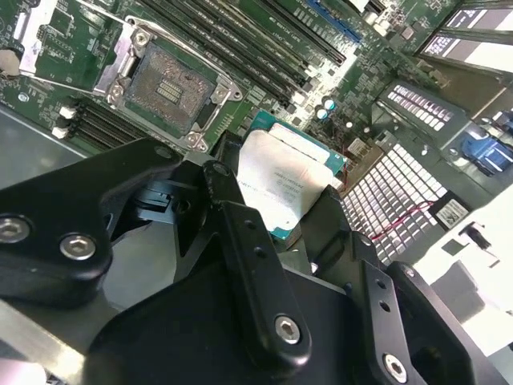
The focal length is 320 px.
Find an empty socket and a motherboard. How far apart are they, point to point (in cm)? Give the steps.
Empty socket: at (165, 88), depth ≈ 25.8 cm
Motherboard: at (72, 48), depth ≈ 24.5 cm
Gap across the image ≈ 7.5 cm
Depth gap = 25.8 - 24.5 = 1.3 cm
Total distance = sqrt(gap across the image^2 + depth gap^2) = sqrt(7.5^2 + 1.3^2) = 7.6 cm
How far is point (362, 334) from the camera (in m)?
0.08
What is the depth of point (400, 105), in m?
0.23
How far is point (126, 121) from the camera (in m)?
0.27
